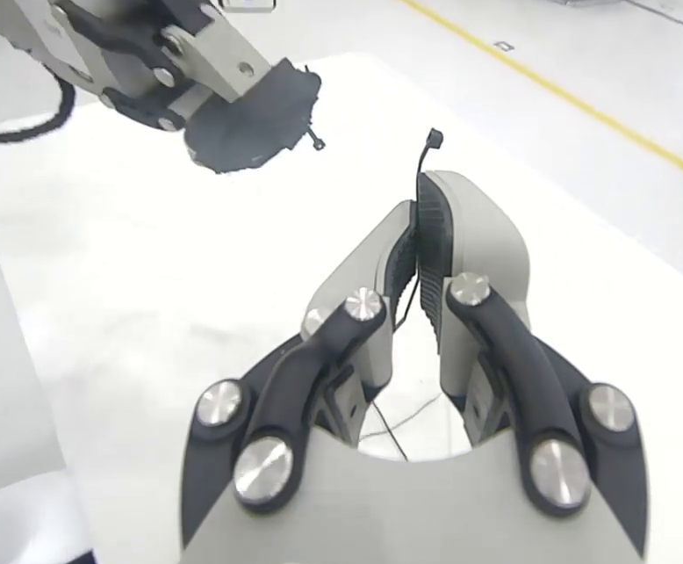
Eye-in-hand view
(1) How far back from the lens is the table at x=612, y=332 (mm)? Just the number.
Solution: 401
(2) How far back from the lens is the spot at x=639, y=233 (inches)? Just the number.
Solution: 54.8
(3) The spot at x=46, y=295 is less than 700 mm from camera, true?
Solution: yes
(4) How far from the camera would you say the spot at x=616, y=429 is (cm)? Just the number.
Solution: 6.5
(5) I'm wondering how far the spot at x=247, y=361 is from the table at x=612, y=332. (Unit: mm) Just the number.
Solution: 373
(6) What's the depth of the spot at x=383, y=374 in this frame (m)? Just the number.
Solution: 0.095
